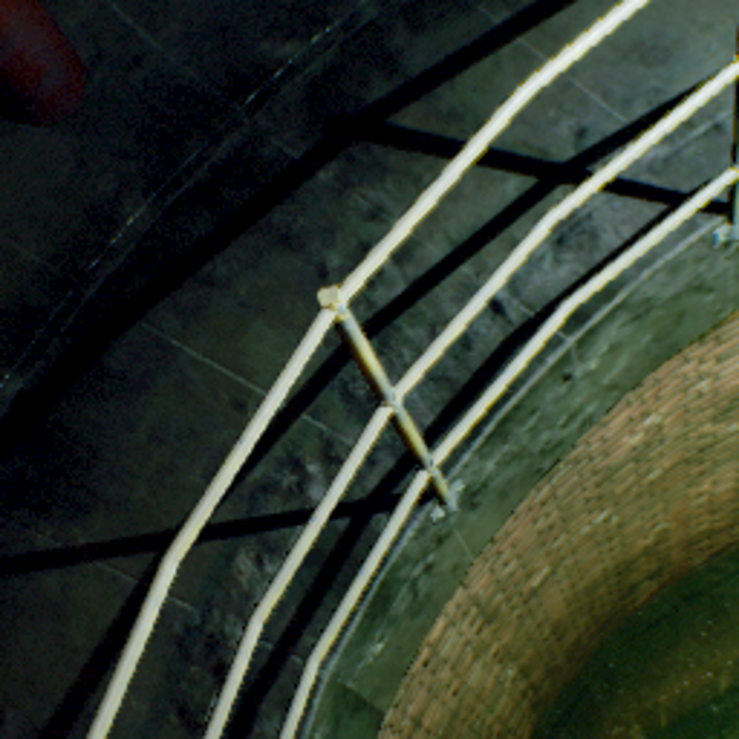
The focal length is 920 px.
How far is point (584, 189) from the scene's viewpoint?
111 inches

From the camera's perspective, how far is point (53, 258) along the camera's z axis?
426 centimetres

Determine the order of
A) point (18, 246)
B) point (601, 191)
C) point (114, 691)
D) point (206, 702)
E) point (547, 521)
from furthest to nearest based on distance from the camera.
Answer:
point (547, 521), point (18, 246), point (601, 191), point (206, 702), point (114, 691)

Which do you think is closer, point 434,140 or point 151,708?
point 151,708

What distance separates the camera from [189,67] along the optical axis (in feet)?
15.1

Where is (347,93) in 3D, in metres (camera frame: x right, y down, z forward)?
(-0.13, -1.25, 4.37)

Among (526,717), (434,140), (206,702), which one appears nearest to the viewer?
(206,702)

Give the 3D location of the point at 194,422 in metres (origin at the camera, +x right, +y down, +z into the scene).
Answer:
(-0.73, 0.23, 3.70)

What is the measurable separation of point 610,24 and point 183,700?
2443 mm

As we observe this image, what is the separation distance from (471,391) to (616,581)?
4037 mm

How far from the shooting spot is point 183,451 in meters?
3.64

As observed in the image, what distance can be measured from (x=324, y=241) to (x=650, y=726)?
9.90 meters

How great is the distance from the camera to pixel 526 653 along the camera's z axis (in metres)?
6.37

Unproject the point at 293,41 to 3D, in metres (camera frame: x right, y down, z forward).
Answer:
(-0.39, -1.54, 4.50)

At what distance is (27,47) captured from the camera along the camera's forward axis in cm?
429

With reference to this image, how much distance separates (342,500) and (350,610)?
41cm

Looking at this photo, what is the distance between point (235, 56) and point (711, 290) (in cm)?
243

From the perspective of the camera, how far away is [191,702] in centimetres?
310

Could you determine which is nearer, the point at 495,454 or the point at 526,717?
the point at 495,454

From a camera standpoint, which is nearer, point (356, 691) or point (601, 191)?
point (356, 691)

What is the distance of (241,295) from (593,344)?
1.45 meters

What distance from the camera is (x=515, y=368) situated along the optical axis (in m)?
3.13

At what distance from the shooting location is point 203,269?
13.5 ft
